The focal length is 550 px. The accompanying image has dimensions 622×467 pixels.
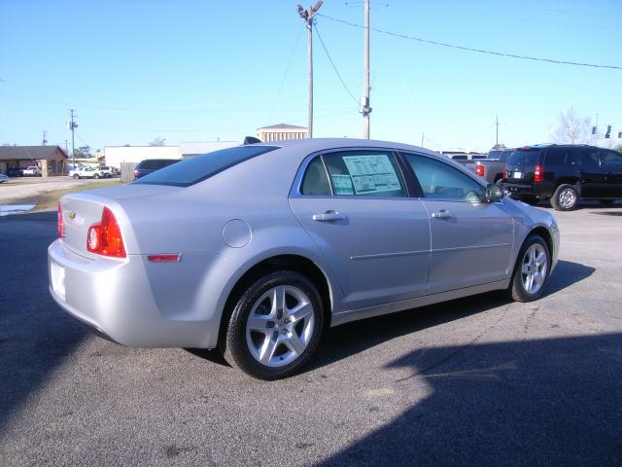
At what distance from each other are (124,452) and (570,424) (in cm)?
236

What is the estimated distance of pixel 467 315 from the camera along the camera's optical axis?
5.06 m

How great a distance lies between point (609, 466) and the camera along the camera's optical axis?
2639 mm

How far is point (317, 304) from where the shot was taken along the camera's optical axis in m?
3.74

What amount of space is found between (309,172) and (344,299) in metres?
0.93

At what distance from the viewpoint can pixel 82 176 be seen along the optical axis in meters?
70.6

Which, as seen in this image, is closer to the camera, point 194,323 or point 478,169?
point 194,323

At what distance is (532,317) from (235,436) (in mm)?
3191

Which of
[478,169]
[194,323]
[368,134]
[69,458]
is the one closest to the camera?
[69,458]

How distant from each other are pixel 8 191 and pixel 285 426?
34.1 m

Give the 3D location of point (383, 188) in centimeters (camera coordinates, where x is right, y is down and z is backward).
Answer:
(56, -35, -427)

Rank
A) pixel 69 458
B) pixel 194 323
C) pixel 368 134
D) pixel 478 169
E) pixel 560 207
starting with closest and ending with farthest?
pixel 69 458, pixel 194 323, pixel 560 207, pixel 478 169, pixel 368 134

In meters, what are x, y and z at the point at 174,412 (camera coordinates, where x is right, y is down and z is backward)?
(-0.78, 1.02, -3.16)

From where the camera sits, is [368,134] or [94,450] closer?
[94,450]

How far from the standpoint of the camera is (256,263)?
3404mm

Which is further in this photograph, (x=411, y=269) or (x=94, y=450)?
(x=411, y=269)

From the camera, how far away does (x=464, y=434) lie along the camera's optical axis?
2.92 meters

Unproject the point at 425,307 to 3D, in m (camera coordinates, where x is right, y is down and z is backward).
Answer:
(1.11, 0.72, -5.36)

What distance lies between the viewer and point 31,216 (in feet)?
47.2

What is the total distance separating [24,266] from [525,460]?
21.0ft

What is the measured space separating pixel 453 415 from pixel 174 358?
1982mm

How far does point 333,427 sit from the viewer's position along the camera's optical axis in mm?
2988

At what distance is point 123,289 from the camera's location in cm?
311
